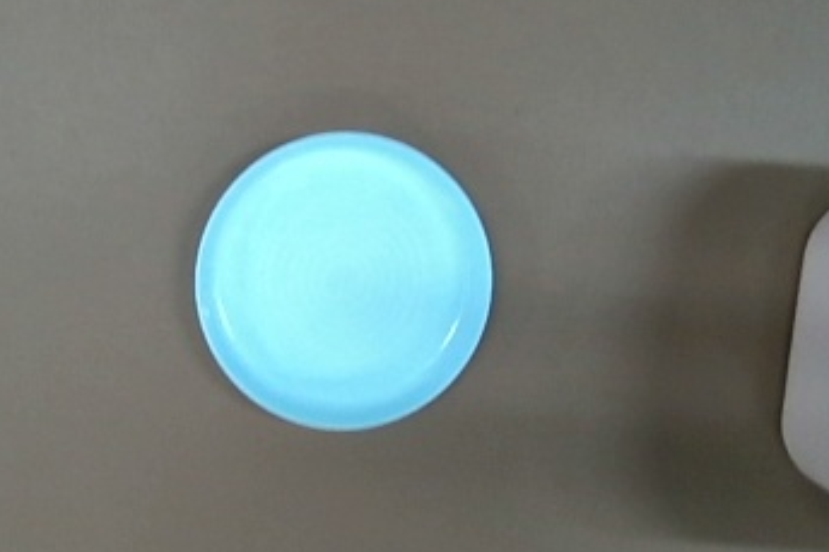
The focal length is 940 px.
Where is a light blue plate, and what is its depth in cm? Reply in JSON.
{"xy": [343, 263], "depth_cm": 59.9}
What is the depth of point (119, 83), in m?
0.586
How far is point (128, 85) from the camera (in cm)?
58.6
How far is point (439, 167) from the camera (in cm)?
58.1
